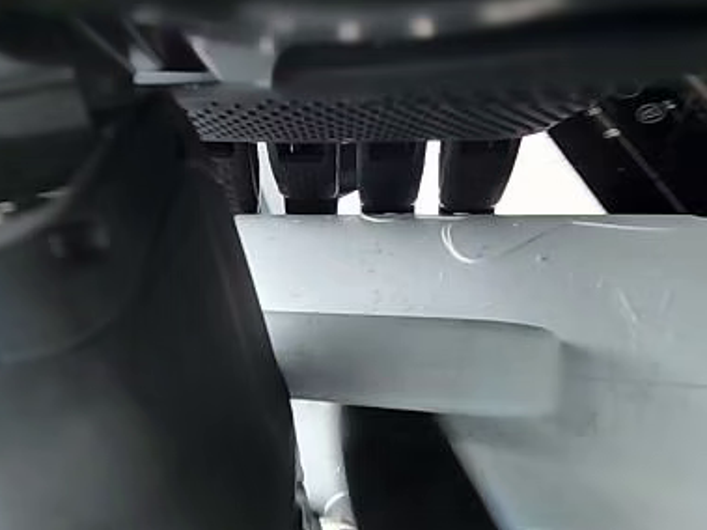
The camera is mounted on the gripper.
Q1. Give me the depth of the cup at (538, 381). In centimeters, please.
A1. It's about 8.3 centimeters away.

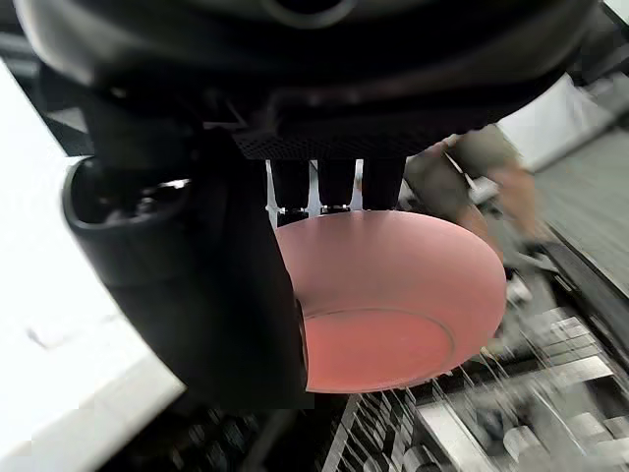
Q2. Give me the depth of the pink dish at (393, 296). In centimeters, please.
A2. It's about 11.0 centimeters away.

